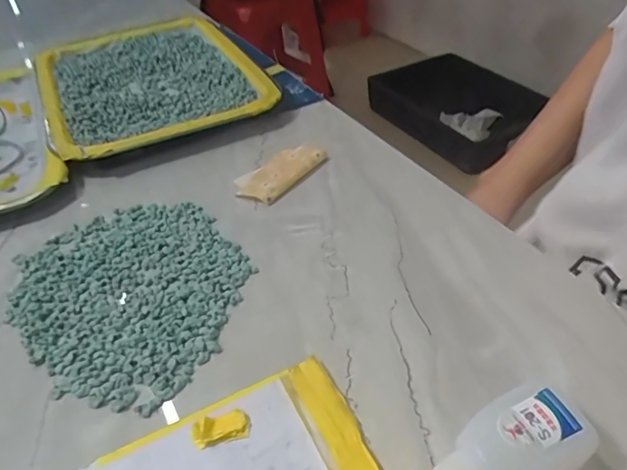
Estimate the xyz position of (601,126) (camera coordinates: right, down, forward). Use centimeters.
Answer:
(20.4, -7.7, 36.8)

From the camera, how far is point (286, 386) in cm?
24.4

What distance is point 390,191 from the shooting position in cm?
35.6

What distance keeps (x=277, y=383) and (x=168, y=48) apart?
46.1 centimetres

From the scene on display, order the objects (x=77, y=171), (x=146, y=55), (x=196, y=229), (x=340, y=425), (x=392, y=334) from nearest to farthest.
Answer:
(x=340, y=425) < (x=392, y=334) < (x=196, y=229) < (x=77, y=171) < (x=146, y=55)

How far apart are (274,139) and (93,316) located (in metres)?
0.205

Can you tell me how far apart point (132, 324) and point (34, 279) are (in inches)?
3.21

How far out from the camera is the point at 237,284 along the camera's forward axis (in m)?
0.301

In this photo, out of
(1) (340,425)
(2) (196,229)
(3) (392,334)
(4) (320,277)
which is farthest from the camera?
(2) (196,229)

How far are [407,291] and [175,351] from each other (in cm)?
12.9

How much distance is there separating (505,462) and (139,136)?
338mm

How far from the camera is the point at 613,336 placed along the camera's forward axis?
0.847 ft

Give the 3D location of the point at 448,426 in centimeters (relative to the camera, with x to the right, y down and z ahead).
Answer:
(5.9, 8.5, 22.9)

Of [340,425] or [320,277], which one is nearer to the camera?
[340,425]

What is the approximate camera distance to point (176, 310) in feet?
0.940

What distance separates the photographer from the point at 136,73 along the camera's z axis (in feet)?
1.806

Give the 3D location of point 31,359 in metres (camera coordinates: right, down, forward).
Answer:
(-0.148, 0.065, 0.272)

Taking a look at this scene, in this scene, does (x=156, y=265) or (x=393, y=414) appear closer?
(x=393, y=414)

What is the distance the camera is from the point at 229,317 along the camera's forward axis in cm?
28.5

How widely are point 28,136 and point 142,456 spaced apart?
356 millimetres

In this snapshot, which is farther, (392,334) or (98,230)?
(98,230)

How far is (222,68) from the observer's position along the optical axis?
0.511 m

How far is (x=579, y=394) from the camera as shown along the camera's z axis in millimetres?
236
